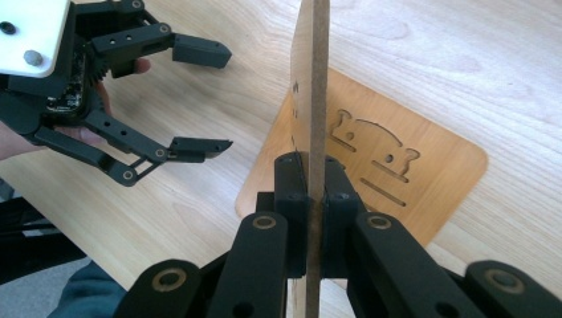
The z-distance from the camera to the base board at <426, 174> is 19.5 centimeters.
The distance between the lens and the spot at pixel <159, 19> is 25.6 centimeters.
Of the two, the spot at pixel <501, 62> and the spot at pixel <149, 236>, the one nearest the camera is the spot at pixel <501, 62>.
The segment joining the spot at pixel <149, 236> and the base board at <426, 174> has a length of 26.4 centimeters.
